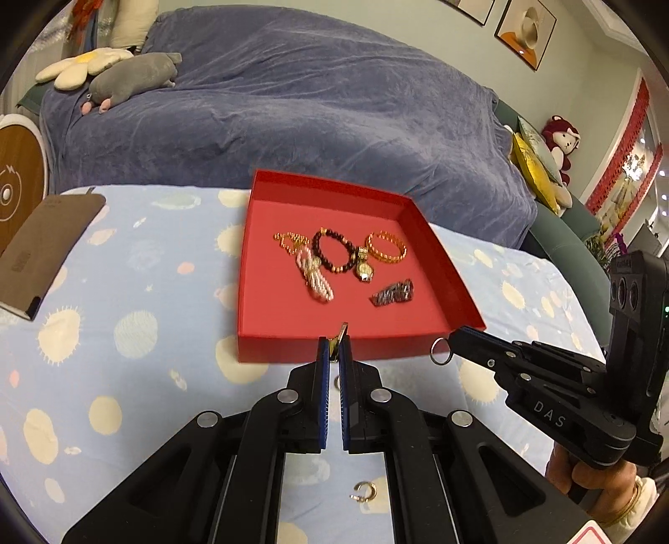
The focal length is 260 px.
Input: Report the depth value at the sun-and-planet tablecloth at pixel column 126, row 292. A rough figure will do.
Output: Around 19 cm
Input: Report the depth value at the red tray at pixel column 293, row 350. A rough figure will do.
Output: Around 19 cm
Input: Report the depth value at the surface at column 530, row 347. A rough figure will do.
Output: Around 15 cm
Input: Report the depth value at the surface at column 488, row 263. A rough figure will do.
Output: Around 44 cm
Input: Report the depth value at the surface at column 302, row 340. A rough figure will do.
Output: Around 18 cm
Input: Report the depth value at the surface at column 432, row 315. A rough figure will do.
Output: Around 30 cm
